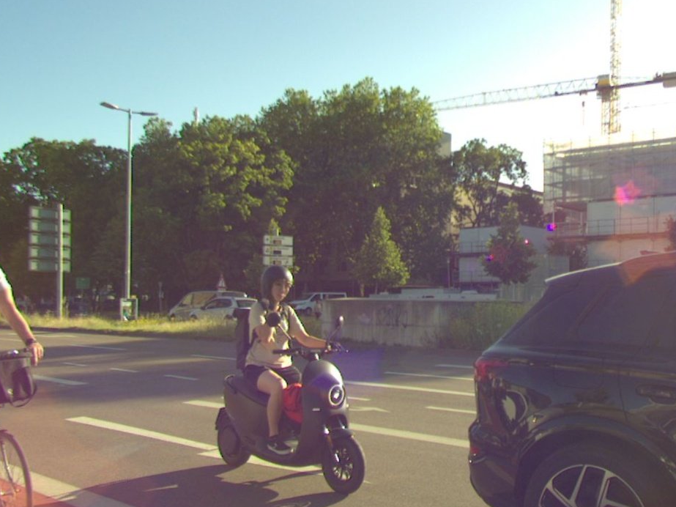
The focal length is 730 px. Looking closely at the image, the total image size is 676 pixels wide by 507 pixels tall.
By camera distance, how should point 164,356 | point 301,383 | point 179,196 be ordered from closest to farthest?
point 301,383, point 164,356, point 179,196

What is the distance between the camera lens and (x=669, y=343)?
309cm

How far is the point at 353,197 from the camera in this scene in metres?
73.4

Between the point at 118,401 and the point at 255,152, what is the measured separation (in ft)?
189

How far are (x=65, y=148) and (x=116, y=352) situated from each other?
63.9m

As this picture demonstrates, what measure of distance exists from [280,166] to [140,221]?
1410 cm

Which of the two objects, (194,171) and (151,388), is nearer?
(151,388)

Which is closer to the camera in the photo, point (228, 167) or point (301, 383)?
point (301, 383)

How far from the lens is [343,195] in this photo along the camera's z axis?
74773 mm

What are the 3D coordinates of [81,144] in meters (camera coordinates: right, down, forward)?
(-26.69, -10.99, 80.39)

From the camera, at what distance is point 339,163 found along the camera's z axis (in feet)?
260

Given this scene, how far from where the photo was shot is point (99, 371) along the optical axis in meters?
14.6

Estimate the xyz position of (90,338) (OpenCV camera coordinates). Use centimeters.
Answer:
(-834, 284, 2569)

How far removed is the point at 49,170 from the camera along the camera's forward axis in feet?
261

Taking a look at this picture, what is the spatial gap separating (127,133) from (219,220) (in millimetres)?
35726

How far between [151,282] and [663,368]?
6854cm

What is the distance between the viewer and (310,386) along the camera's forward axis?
5960mm

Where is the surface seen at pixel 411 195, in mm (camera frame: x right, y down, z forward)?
(8052, -6098, 79334)

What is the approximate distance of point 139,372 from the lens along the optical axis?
1445 centimetres

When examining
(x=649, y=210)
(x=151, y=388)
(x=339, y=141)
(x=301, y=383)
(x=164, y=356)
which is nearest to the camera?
(x=301, y=383)

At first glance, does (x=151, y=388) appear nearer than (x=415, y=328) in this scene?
Yes

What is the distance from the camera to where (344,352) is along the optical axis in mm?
5717

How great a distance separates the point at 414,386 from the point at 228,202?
5340cm
